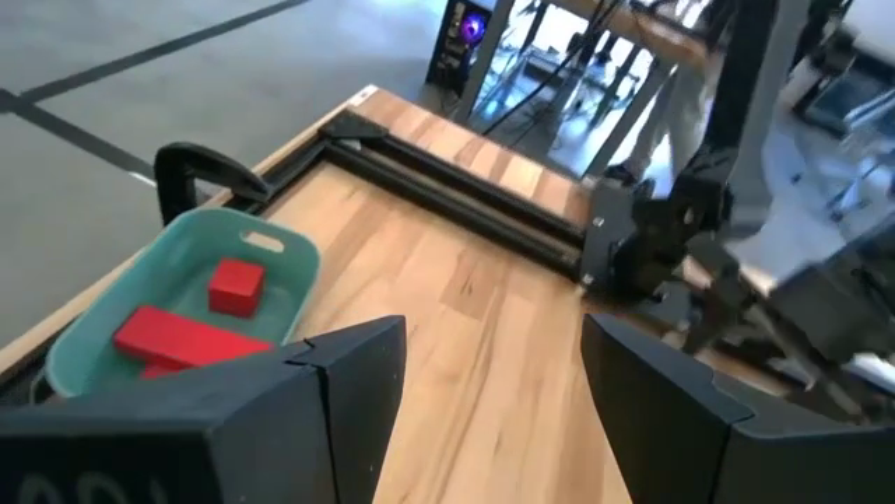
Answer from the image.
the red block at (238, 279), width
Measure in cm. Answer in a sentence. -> A grasp on the red block at (238, 279) requires a jaw opening of about 3.4 centimeters.
